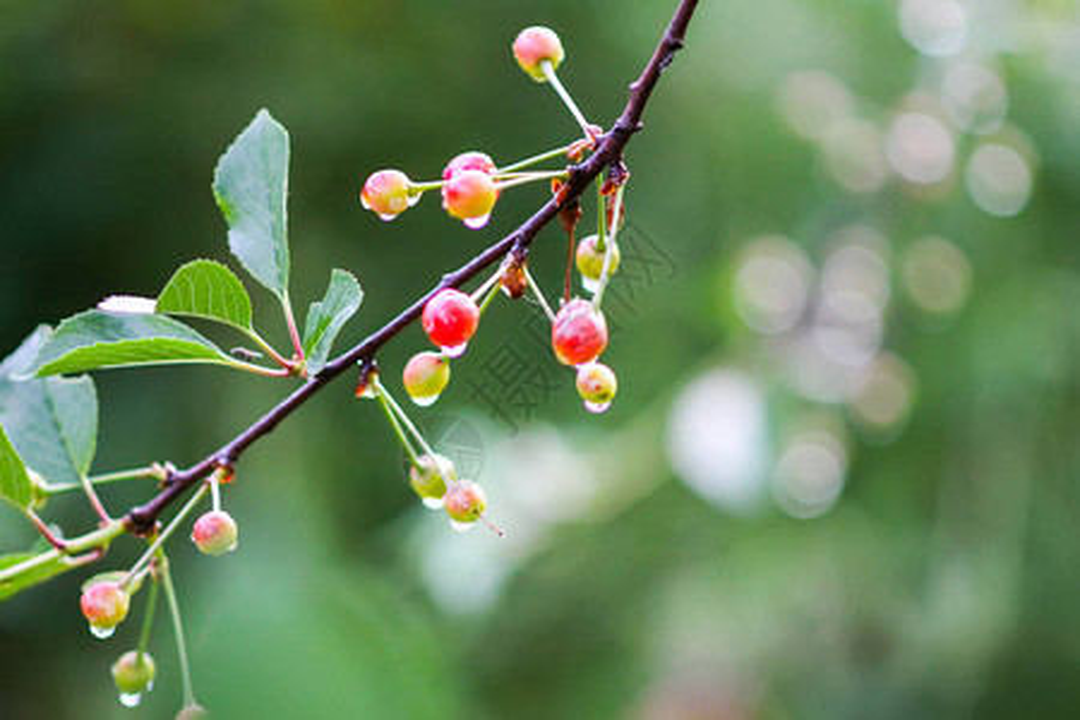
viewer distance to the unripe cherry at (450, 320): 28.0 centimetres
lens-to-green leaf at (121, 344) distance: 28.4 centimetres
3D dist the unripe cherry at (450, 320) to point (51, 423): 9.8 centimetres
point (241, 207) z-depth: 31.0 centimetres
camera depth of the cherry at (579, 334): 27.5 centimetres
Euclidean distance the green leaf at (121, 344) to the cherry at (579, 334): 7.2 centimetres
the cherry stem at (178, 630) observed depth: 31.5 centimetres
